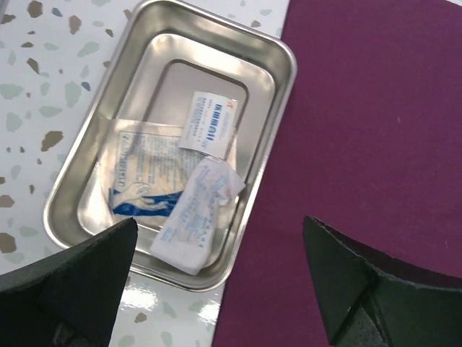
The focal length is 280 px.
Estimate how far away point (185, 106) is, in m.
0.292
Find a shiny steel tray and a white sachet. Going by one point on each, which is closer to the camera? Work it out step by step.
Shiny steel tray: at (177, 50), depth ≈ 29.7 cm
White sachet: at (182, 245), depth ≈ 25.9 cm
Comparison: 25.9 < 29.7
Closer: white sachet
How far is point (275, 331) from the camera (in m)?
0.273
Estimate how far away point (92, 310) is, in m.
0.099
